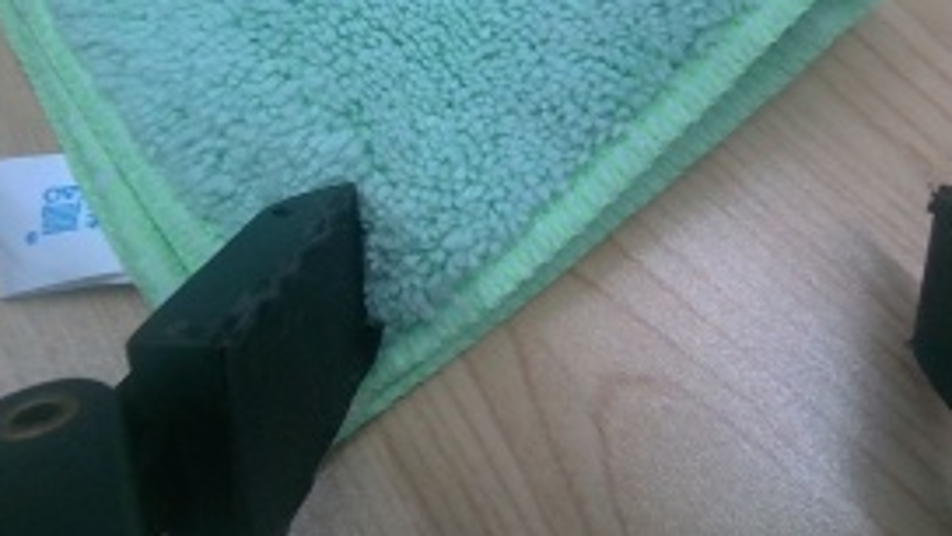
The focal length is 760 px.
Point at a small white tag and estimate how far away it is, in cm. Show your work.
Pixel: (54, 253)
Edges: (44, 154), (63, 289)
Apparent span = √((63 - 44)² + (289 - 154)²) = 136 px
Actual span ≈ 1.9 cm
Depth = focal length × actual span / apparent span = 760 × 1.9 / 136 = 10.6 cm
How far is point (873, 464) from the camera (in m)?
0.096
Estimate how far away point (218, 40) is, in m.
0.100
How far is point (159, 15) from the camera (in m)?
0.115
